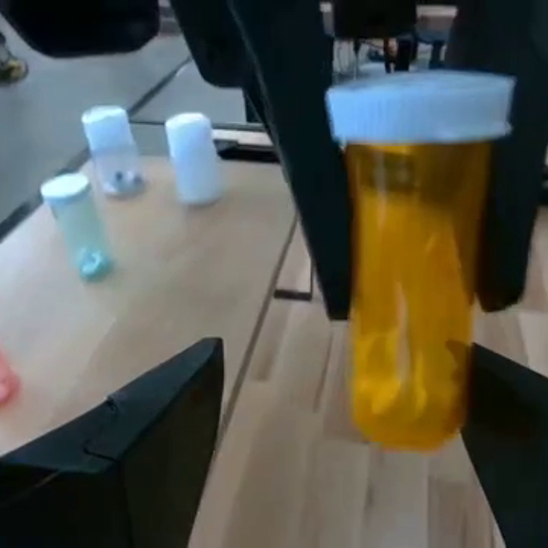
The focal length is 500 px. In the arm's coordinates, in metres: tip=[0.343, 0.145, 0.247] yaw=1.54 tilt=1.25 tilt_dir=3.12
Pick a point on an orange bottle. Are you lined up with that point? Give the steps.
Orange bottle: pixel (417, 121)
Going straight down, the gripper lands at: (347, 363)
Offset right in the picture ≈ 0.009 m
Offset up in the picture ≈ -0.003 m
Picture right, in the arm's axes = (cos(yaw), sin(yaw)) = (cos(1.54), sin(1.54)) = (0.031, 1.000)
Picture up, in the arm's axes = (-sin(yaw), cos(yaw)) = (-1.000, 0.031)
Move = offset right * picture right + offset up * picture up = 0.009 * (0.031, 1.000) + (-0.003) * (-1.000, 0.031) = (0.003, 0.009) m
Goal = tip + move = (0.343, 0.145) + (0.003, 0.009) = (0.346, 0.154) m
Distance to move = sqrt(0.003^2 + 0.009^2) = 0.009 m
Lined up (within 0.02 m)? 0.009 < 0.02, so yes
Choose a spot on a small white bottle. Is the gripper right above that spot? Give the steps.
Small white bottle: pixel (113, 149)
Going straight down, the gripper lands at: (347, 363)
Offset right in the picture ≈ -0.155 m
Offset up in the picture ≈ 0.277 m
Picture right, in the arm's axes = (cos(yaw), sin(yaw)) = (cos(1.54), sin(1.54)) = (0.031, 1.000)
Picture up, in the arm's axes = (-sin(yaw), cos(yaw)) = (-1.000, 0.031)
Move = offset right * picture right + offset up * picture up = -0.155 * (0.031, 1.000) + 0.277 * (-1.000, 0.031) = (-0.282, -0.146) m
Goal = tip + move = (0.343, 0.145) + (-0.282, -0.146) = (0.061, -0.001) m
Distance to move = sqrt((-0.282)^2 + (-0.146)^2) = 0.318 m
Lined up (within 0.02 m)? 0.318 >= 0.02, so no
